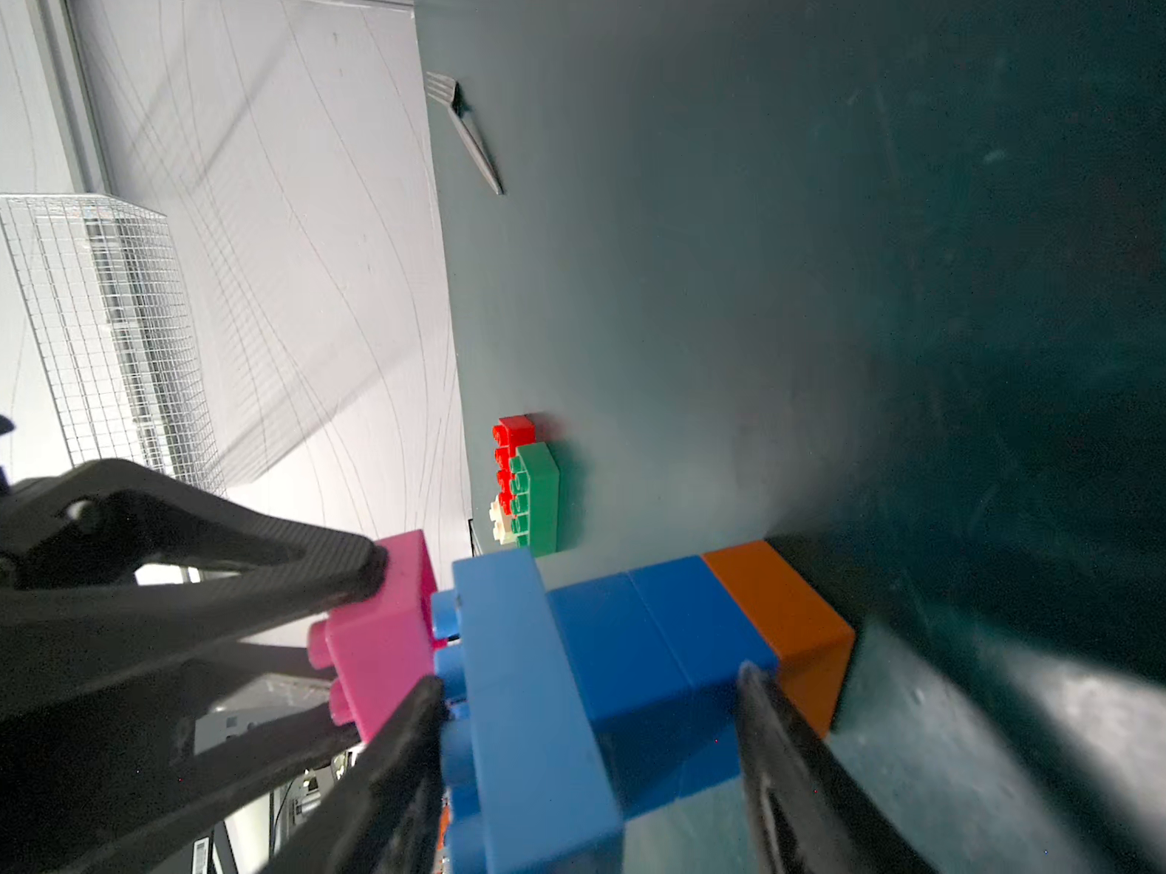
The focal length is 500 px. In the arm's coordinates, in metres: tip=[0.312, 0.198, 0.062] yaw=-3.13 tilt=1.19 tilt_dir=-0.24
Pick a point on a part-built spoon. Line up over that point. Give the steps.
Part-built spoon: at (627, 670)
Where the gripper would land: (802, 638)
Gap right in the picture: about 0.005 m, after correcting for the viewing angle (in raw pixels, the point is left of the landing spot)
Gap up in the picture: about 0.009 m, after correcting for the viewing angle (in raw pixels, the point is below the landing spot)
Picture right, in the arm's axes = (cos(yaw), sin(yaw)) = (cos(-3.13), sin(-3.13)) = (-1.000, -0.012)
Picture up, in the arm's axes = (-sin(yaw), cos(yaw)) = (0.012, -1.000)
Move = gap right * picture right + gap up * picture up = 0.005 * (-1.000, -0.012) + 0.009 * (0.012, -1.000) = (-0.005, -0.009) m
Target = tip + move = (0.312, 0.198) + (-0.005, -0.009) = (0.307, 0.189) m
Length of the move = sqrt((-0.005)^2 + (-0.009)^2) = 0.010 m
Lined up already (within 0.02 m)? 0.010 < 0.02, so yes
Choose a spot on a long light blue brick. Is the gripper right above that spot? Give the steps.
Long light blue brick: at (513, 677)
Where the gripper would land: (802, 638)
Gap right in the picture: about 0.005 m, after correcting for the viewing angle (in raw pixels, the point is left of the landing spot)
Gap up in the picture: about 0.014 m, after correcting for the viewing angle (in raw pixels, the point is below the landing spot)
Picture right, in the arm's axes = (cos(yaw), sin(yaw)) = (cos(-3.13), sin(-3.13)) = (-1.000, -0.012)
Picture up, in the arm's axes = (-sin(yaw), cos(yaw)) = (0.012, -1.000)
Move = gap right * picture right + gap up * picture up = 0.005 * (-1.000, -0.012) + 0.014 * (0.012, -1.000) = (-0.005, -0.014) m
Target = tip + move = (0.312, 0.198) + (-0.005, -0.014) = (0.307, 0.184) m
Length of the move = sqrt((-0.005)^2 + (-0.014)^2) = 0.015 m
Lined up (within 0.02 m)? 0.015 < 0.02, so yes
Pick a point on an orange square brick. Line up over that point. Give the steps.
Orange square brick: at (782, 601)
Where the gripper would land: (802, 638)
Gap right in the picture: about 0.003 m
Gap up in the picture: about 0.013 m
Picture right, in the arm's axes = (cos(yaw), sin(yaw)) = (cos(-3.13), sin(-3.13)) = (-1.000, -0.012)
Picture up, in the arm's axes = (-sin(yaw), cos(yaw)) = (0.012, -1.000)
Move = gap right * picture right + gap up * picture up = 0.003 * (-1.000, -0.012) + 0.013 * (0.012, -1.000) = (-0.003, -0.013) m
Target = tip + move = (0.312, 0.198) + (-0.003, -0.013) = (0.309, 0.185) m
Length of the move = sqrt((-0.003)^2 + (-0.013)^2) = 0.013 m
Lined up already (within 0.02 m)? 0.013 < 0.02, so yes
